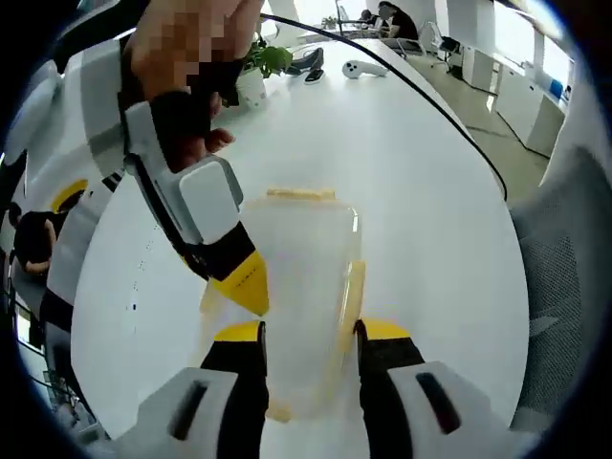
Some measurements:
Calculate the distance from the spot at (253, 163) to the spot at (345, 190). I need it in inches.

approximately 6.9 inches

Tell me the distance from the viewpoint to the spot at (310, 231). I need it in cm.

approximately 23.7 centimetres

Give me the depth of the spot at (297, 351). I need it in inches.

approximately 6.8 inches

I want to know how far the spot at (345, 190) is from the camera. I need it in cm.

approximately 25.6 centimetres

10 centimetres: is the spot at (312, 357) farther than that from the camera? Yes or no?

yes

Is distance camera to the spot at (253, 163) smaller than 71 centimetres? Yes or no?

yes

